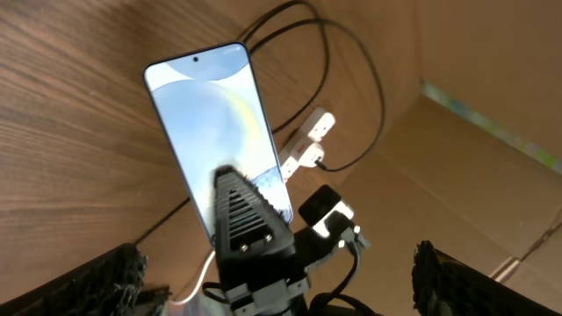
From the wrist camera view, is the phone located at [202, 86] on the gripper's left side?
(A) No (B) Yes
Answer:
(B)
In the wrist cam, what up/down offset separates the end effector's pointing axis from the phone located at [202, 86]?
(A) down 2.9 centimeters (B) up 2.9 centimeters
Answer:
(B)
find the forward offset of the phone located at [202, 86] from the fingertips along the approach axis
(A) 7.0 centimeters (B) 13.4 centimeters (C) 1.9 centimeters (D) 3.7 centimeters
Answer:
(B)
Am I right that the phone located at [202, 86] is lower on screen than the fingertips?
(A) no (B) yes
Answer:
(A)
